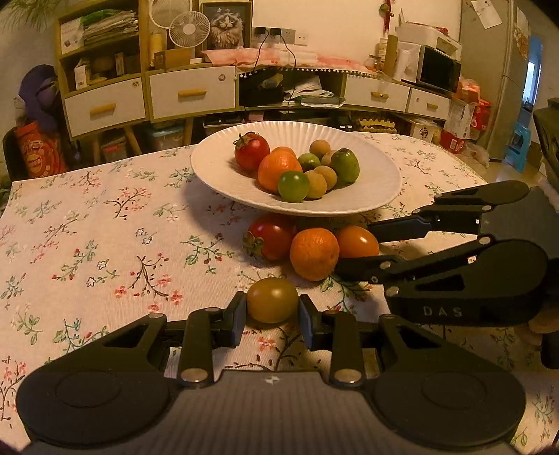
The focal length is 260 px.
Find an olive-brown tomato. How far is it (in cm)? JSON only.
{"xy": [273, 300], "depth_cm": 14.3}
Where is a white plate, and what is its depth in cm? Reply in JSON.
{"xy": [223, 172], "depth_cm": 24.3}
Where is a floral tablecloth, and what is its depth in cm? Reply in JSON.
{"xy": [87, 228], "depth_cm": 21.0}
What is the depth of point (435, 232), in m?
0.226
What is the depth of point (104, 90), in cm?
76.0
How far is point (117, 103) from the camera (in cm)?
82.0
